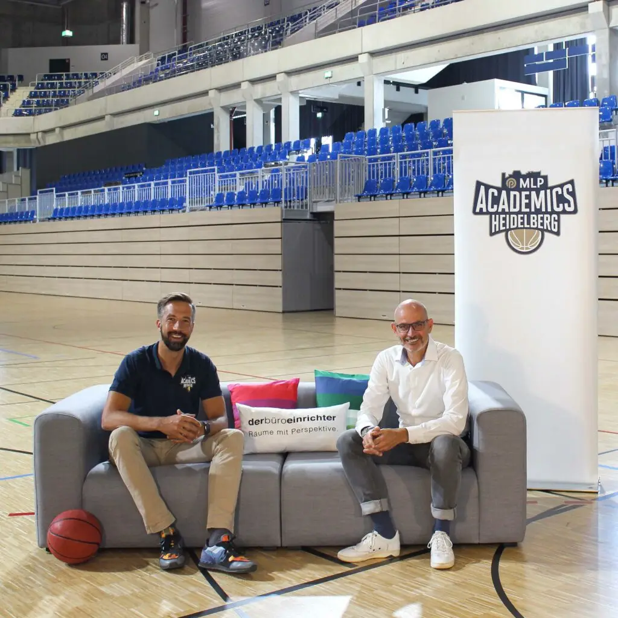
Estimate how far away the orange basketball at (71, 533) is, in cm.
348.0
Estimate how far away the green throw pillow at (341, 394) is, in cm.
430.9
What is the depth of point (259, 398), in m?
4.29
